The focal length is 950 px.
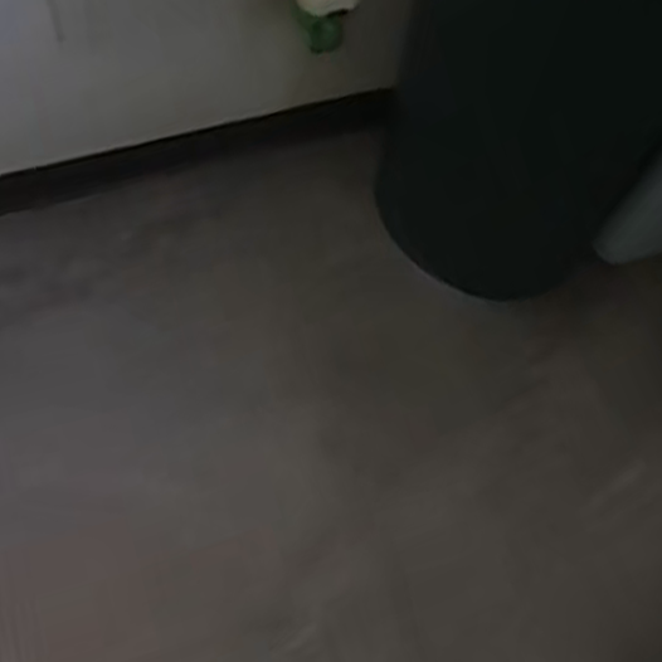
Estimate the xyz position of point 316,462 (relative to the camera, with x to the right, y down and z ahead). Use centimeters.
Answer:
(-1.4, 12.3, 90.2)

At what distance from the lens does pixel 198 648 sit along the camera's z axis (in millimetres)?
850

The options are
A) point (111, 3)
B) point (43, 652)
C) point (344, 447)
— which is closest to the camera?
point (111, 3)

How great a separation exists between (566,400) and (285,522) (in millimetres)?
301

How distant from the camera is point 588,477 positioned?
922 mm

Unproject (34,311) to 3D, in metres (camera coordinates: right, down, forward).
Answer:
(-0.279, -0.018, 0.887)

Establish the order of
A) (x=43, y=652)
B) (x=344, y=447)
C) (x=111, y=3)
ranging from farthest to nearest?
1. (x=344, y=447)
2. (x=43, y=652)
3. (x=111, y=3)

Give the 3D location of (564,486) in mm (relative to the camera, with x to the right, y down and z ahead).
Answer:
(219, 146, 916)

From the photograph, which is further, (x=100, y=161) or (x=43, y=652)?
(x=100, y=161)

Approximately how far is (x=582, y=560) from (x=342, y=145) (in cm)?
45.7

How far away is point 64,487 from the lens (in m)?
0.852

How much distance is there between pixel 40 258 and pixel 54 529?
0.259 metres

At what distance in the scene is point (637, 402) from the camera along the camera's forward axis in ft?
3.134

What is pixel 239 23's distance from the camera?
89.4 centimetres

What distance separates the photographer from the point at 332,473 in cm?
90.4

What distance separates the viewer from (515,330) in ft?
3.153

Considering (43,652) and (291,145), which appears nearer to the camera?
(43,652)

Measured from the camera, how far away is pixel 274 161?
954 millimetres

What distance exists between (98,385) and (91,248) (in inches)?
5.57

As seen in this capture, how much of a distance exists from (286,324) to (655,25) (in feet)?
1.402

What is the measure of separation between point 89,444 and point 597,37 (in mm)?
588

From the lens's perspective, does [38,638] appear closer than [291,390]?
Yes

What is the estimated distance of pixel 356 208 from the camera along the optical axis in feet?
3.129
